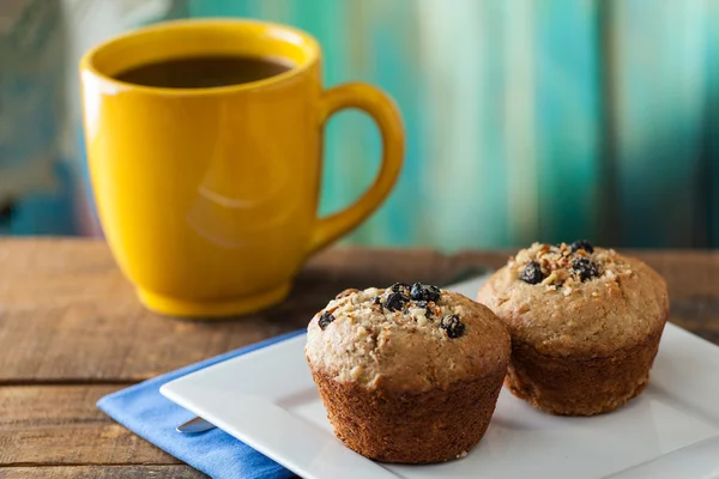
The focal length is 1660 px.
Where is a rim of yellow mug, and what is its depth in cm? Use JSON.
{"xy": [200, 25], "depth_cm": 67.4}
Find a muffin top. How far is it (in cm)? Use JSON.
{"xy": [405, 338], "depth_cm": 53.0}
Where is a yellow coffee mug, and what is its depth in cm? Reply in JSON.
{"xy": [219, 165], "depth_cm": 62.4}
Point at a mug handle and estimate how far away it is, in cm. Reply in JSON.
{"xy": [387, 167], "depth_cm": 66.8}
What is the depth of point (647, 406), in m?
0.563
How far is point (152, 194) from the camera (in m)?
0.630
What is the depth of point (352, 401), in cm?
53.4
